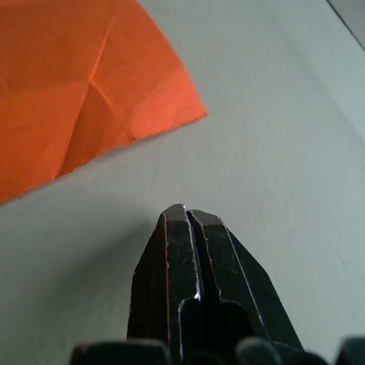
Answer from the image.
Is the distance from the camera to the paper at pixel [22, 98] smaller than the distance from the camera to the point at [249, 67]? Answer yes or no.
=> yes
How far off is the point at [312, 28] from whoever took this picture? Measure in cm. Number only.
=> 16.9
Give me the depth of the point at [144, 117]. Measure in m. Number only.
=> 0.114
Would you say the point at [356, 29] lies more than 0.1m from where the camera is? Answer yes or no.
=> yes
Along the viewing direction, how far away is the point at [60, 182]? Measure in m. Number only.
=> 0.096
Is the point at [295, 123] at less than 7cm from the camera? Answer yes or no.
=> no
